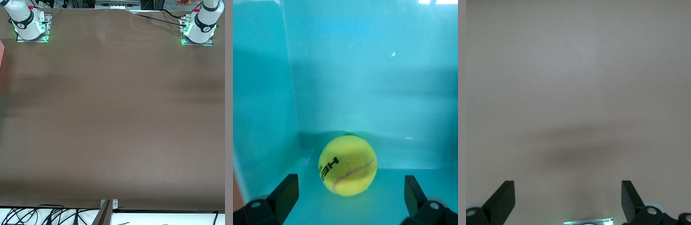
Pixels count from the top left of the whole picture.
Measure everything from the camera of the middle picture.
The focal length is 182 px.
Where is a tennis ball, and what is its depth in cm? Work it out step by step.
Location: (348, 165)
Endpoints: (321, 180), (373, 150)
Size in the image = sqrt((373 - 321)^2 + (180 - 150)^2) = 60 px
Actual size: about 6.4 cm
Distance = focal length * actual size / size in the image = 182 * 6.4 / 60 = 19.4 cm
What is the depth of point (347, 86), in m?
0.205
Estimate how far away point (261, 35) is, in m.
0.144
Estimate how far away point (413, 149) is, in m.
0.239
